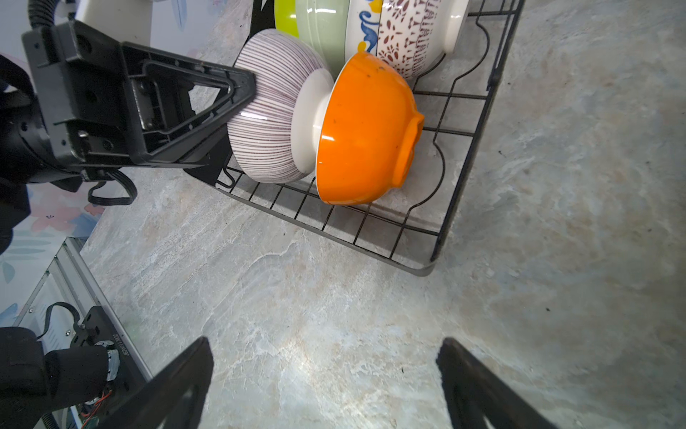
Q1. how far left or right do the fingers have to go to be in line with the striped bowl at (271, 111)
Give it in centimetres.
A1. 4.0 centimetres to the left

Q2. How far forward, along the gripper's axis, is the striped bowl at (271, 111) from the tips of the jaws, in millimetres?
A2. 113 millimetres

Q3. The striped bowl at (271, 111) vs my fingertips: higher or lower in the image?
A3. higher

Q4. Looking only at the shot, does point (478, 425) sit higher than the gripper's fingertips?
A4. no

